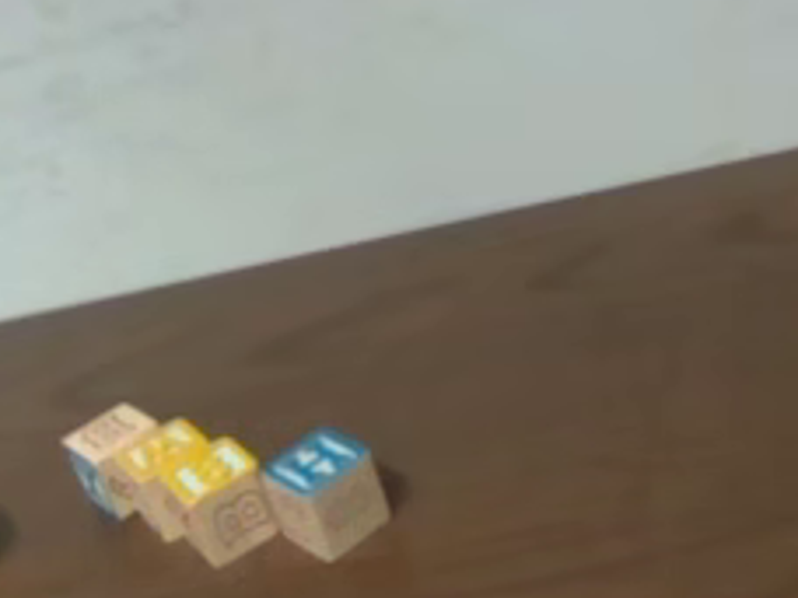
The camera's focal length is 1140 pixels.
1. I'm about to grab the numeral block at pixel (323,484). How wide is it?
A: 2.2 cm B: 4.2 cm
B
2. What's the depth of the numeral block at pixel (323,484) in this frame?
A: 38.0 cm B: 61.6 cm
A
